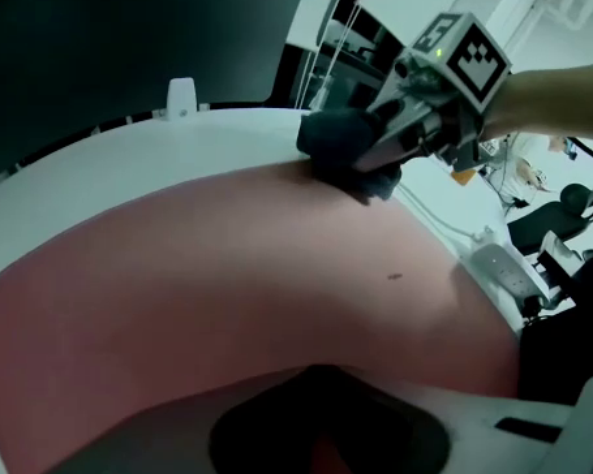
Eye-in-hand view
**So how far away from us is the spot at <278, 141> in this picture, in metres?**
Depth: 0.263 m.

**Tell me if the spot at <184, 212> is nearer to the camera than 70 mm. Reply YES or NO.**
NO

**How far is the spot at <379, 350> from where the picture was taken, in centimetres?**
Roughly 10.8 cm from the viewpoint.

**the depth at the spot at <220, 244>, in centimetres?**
It's about 13.3 cm away.

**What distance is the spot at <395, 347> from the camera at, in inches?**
4.4 in or so.

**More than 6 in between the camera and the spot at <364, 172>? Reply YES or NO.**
YES

